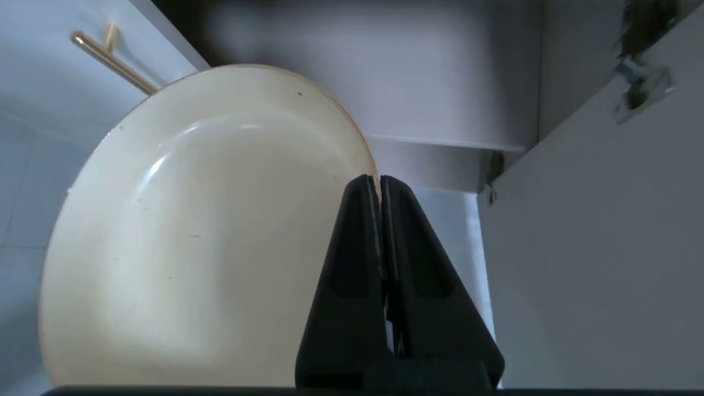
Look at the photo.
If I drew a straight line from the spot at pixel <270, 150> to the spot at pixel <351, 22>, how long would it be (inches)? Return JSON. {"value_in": 17.9}
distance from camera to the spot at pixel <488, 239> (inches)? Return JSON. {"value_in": 26.4}
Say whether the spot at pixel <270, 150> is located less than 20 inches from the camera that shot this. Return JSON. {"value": true}
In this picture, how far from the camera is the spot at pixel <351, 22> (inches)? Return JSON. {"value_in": 21.4}
